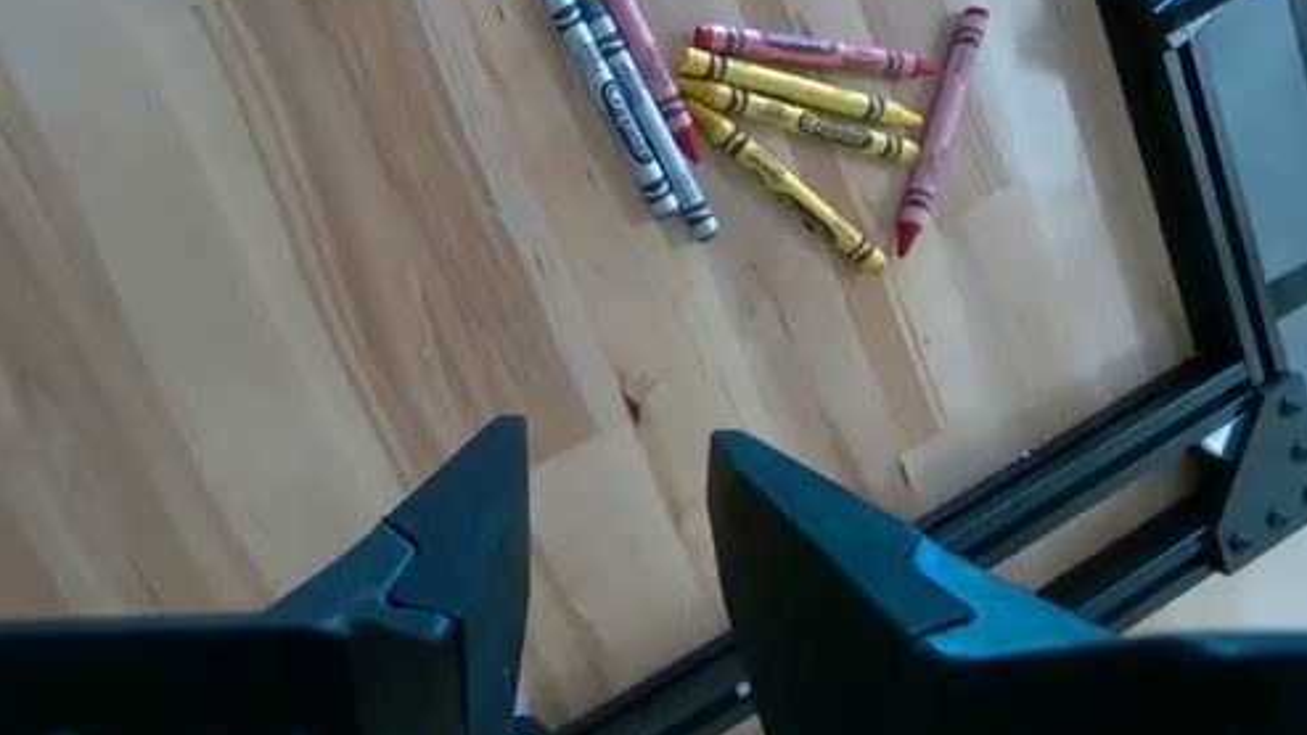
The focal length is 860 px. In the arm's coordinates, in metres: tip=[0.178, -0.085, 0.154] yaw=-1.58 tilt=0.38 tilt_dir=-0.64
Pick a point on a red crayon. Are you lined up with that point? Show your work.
Red crayon: at (972, 25)
Going straight down, the gripper lands at: (472, 341)
Gap right in the image ≈ 0.177 m
Gap up in the image ≈ 0.112 m
Image right, in the arm's axes = (cos(yaw), sin(yaw)) = (cos(-1.58), sin(-1.58)) = (-0.009, -1.000)
Image up, in the arm's axes = (-sin(yaw), cos(yaw)) = (1.000, -0.009)
Move = gap right · image right + gap up · image up = 0.177 · (-0.009, -1.000) + 0.112 · (1.000, -0.009) = (0.110, -0.178) m
Target = tip + move = (0.178, -0.085) + (0.110, -0.178) = (0.288, -0.263) m
Distance to move = √(0.110² + (-0.178)²) = 0.209 m
Lined up (within 0.02 m)? 0.209 ≥ 0.02, so no
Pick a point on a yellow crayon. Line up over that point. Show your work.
Yellow crayon: at (829, 228)
Going straight down, the gripper lands at: (472, 341)
Gap right in the image ≈ 0.123 m
Gap up in the image ≈ 0.038 m
Image right, in the arm's axes = (cos(yaw), sin(yaw)) = (cos(-1.58), sin(-1.58)) = (-0.009, -1.000)
Image up, in the arm's axes = (-sin(yaw), cos(yaw)) = (1.000, -0.009)
Move = gap right · image right + gap up · image up = 0.123 · (-0.009, -1.000) + 0.038 · (1.000, -0.009) = (0.037, -0.123) m
Target = tip + move = (0.178, -0.085) + (0.037, -0.123) = (0.215, -0.208) m
Distance to move = √(0.037² + (-0.123)²) = 0.128 m
Lined up before the move (within 0.02 m)? 0.128 ≥ 0.02, so no
